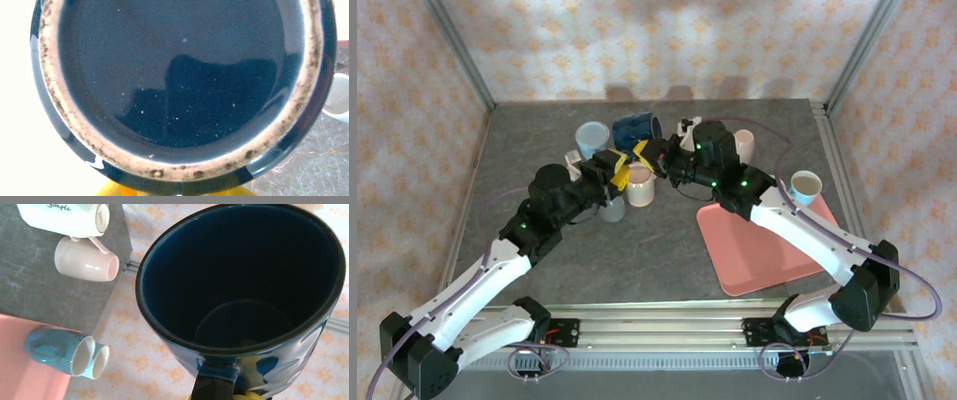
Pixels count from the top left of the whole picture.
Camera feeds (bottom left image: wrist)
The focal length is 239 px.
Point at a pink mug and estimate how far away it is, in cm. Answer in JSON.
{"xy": [84, 259], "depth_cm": 45.4}
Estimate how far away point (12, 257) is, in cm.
36.2
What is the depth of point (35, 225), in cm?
37.2
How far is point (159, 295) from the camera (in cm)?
11.6
